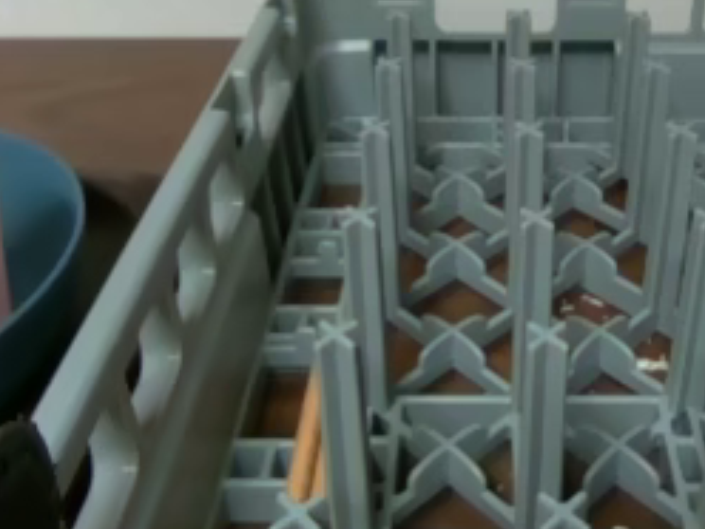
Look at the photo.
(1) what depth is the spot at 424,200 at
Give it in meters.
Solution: Estimated at 0.439 meters.
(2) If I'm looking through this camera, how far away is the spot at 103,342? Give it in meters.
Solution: Roughly 0.228 meters.
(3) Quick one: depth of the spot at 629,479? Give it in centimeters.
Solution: Looks like 28.7 centimeters.
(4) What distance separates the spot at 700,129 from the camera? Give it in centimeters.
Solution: The camera is 43.9 centimeters from the spot at 700,129.
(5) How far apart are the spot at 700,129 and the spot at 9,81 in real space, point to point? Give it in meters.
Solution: I get 0.406 meters.
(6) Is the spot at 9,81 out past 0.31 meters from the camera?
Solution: Yes.
